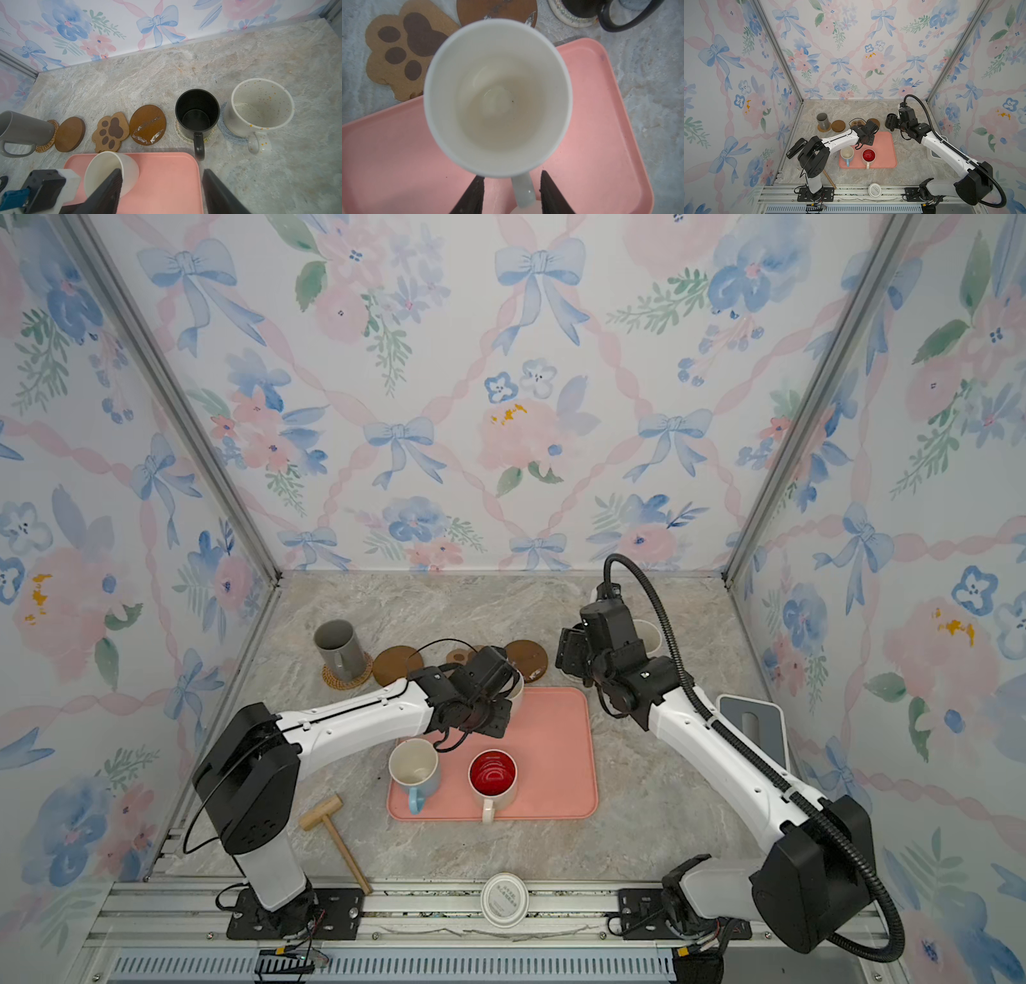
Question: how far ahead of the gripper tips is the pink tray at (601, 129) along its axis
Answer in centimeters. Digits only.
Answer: 8.2

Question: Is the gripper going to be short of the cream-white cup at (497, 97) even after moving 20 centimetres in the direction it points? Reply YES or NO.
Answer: NO

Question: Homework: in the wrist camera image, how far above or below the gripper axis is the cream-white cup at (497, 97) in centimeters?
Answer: 2.9 up

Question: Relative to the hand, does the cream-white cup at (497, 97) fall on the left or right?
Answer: left

